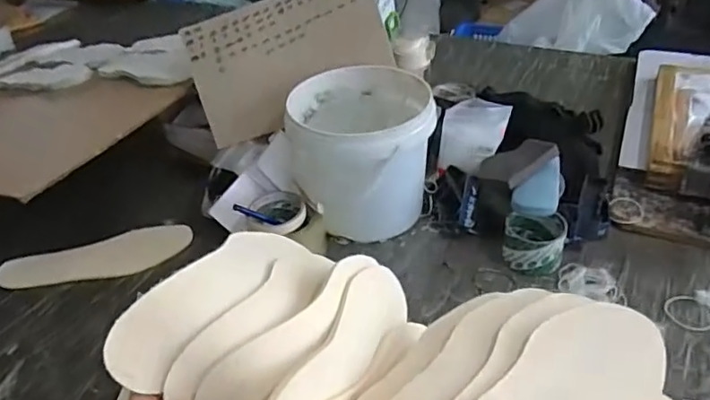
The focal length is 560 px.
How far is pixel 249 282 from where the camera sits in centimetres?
46.2

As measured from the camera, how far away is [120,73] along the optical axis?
1054 millimetres

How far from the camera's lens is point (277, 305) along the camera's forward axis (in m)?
0.466

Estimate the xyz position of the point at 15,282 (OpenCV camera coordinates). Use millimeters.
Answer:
(-491, 119, 815)

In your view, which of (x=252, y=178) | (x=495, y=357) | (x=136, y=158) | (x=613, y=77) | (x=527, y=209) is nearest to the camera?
(x=495, y=357)

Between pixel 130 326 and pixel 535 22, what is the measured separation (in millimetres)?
1520

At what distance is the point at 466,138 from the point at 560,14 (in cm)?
96.2

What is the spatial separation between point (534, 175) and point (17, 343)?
0.722 metres

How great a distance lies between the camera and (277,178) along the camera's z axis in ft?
2.831

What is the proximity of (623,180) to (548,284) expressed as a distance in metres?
0.254

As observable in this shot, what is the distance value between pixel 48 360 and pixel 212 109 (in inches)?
16.88

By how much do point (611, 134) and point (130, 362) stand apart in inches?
35.17

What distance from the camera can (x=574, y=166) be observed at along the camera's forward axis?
0.857 metres

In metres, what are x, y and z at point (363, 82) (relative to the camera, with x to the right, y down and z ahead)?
(0.013, -0.187, 0.892)

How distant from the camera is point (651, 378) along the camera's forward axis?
433mm

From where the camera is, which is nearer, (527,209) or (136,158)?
(527,209)

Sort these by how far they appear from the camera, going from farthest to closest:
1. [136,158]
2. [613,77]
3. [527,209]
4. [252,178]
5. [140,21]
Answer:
1. [140,21]
2. [613,77]
3. [136,158]
4. [252,178]
5. [527,209]

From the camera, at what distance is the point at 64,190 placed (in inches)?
35.54

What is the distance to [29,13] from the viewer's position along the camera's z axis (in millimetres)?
1664

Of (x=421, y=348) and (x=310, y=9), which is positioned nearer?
(x=421, y=348)

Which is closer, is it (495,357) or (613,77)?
(495,357)

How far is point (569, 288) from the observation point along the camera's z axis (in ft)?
2.415

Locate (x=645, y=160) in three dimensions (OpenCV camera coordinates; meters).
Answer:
(0.458, -0.063, 0.886)
